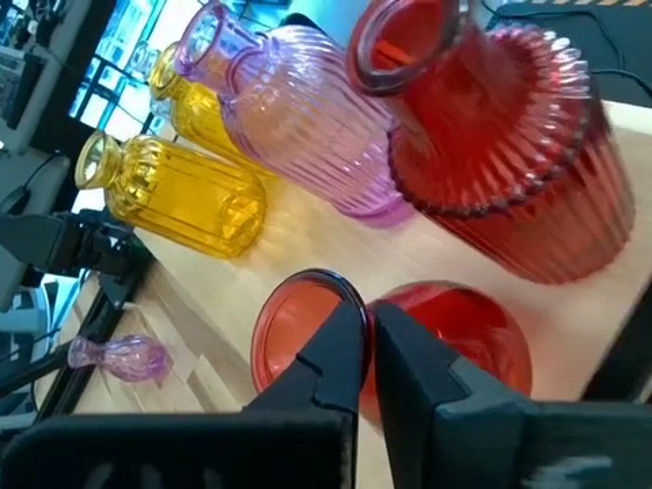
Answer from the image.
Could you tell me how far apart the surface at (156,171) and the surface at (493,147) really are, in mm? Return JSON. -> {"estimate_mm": 206}
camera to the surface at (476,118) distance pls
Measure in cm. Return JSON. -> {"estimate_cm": 10.4}
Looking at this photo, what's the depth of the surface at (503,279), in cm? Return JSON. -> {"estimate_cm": 19.1}
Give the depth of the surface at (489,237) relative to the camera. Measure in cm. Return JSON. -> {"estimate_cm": 12.7}
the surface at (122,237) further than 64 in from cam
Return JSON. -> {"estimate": false}
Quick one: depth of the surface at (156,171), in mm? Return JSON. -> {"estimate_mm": 257}
